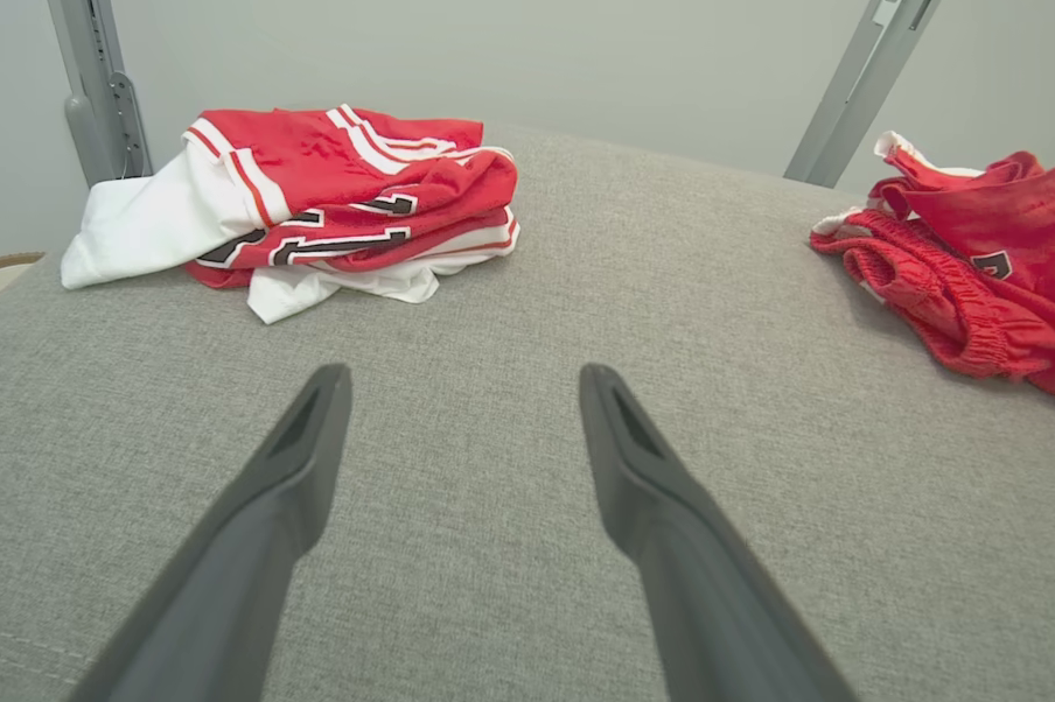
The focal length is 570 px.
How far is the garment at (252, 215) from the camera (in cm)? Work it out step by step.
Physical span ≈ 21.8 cm
Edges: (82, 223), (507, 204)
Apparent span = √((507 - 82)² + (223 - 204)²) = 425 px
Distance from the camera = focal length · physical span / apparent span = 570 · 21.8 / 425 = 29.2 cm
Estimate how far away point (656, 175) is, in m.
0.44
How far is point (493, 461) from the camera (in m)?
0.23
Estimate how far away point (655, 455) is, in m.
0.08
